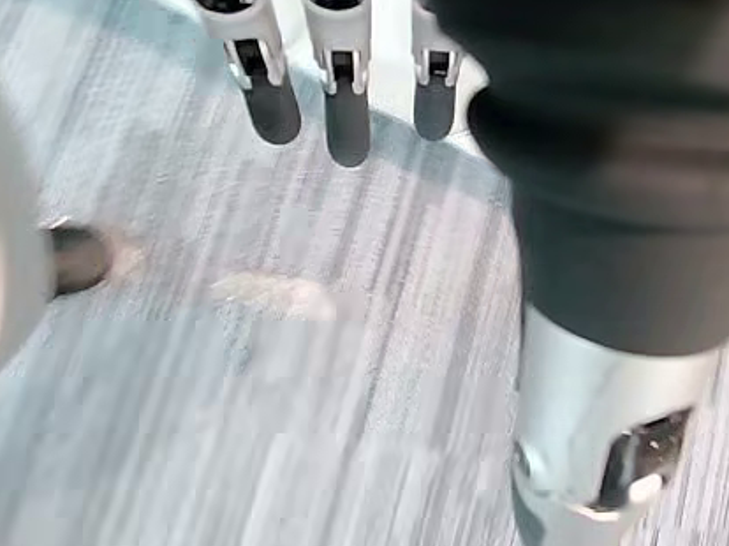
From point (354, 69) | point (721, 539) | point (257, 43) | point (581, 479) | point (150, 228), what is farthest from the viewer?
point (721, 539)

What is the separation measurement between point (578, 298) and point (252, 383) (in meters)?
0.582

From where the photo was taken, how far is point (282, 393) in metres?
0.620

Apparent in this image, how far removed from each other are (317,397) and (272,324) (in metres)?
0.099

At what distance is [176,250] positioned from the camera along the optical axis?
1.907 ft

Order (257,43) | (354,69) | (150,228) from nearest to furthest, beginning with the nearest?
(257,43), (354,69), (150,228)

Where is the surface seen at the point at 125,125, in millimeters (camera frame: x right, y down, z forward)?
(-231, -145, 558)

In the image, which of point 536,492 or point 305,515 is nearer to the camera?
point 536,492

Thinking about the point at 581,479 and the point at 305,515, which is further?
the point at 305,515

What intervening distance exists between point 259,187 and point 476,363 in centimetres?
35.3

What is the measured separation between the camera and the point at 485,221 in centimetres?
71.1

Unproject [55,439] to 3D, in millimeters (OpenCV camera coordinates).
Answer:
(-281, 152, 546)

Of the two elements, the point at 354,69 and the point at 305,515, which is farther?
the point at 305,515

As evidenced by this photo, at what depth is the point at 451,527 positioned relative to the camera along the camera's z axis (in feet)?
2.293

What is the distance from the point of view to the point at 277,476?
0.620 m

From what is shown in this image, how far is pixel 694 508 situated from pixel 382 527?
611 millimetres

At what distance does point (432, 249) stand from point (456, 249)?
3.7 centimetres

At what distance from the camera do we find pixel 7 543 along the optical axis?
1.760 feet

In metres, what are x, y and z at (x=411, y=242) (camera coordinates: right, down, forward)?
(0.060, -0.040, 0.673)

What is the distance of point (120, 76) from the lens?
553 millimetres

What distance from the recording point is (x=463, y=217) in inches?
27.54

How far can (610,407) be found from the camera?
0.065 m
